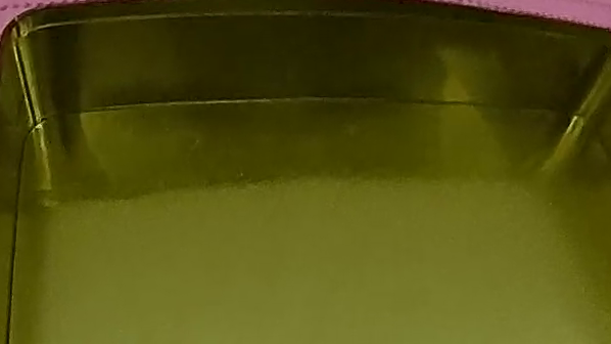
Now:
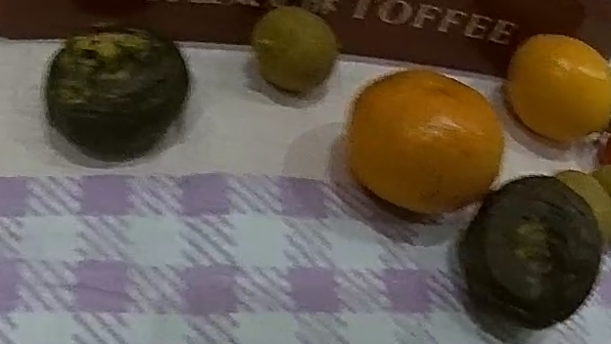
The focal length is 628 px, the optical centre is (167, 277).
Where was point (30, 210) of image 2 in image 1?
out of view
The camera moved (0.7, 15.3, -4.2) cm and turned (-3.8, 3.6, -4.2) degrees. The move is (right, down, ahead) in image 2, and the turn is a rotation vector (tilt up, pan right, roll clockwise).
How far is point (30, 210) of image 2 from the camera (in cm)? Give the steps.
In image 1: out of view, so can't triangulate
Estimated depth ≈ 15.3 cm
